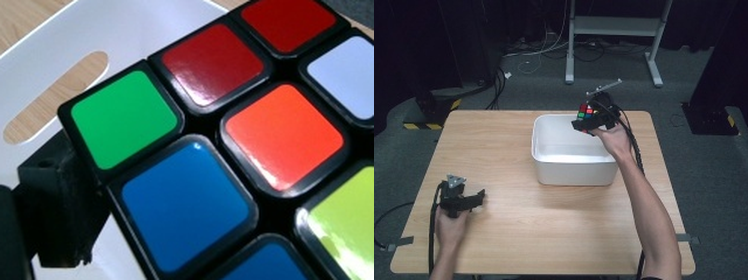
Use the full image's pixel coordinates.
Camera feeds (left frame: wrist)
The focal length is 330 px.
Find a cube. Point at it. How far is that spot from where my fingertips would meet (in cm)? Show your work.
Where the fingertips would meet: at (255, 128), depth ~ 11.2 cm
Cube: at (283, 135), depth ~ 6.9 cm
Forward = object depth - fingertip depth = 6.9 - 11.2 = -4.3 cm
Right of the fingertips ~ 0.3 cm
Down from the fingertips ~ -0.1 cm
Straight-line distance = sqrt(forward**2 + right**2 + down**2) = sqrt((-4.3)**2 + 0.3**2 + (-0.1)**2) = 4.3 cm
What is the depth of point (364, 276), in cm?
5.7
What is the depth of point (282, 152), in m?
0.07
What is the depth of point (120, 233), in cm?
26.8
